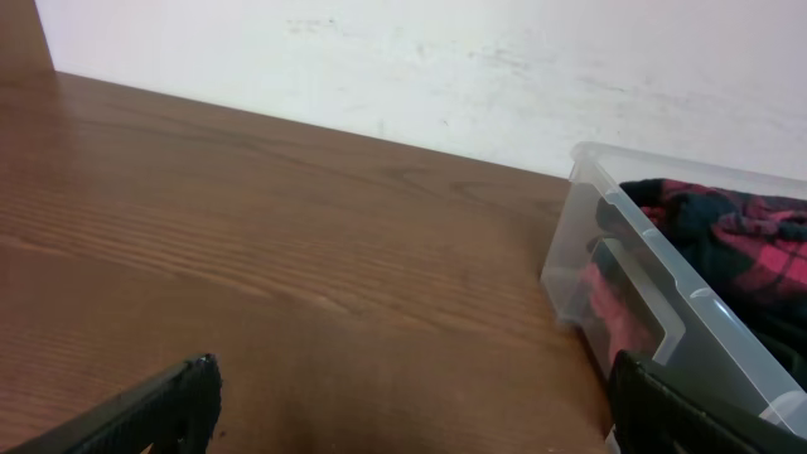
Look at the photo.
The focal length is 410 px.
jaw tips to the container at [701, 342] forward along the gripper's axis - 8.6 centimeters.
sideways offset of the container at [701, 342] from fingertips - 14.8 centimeters to the right.
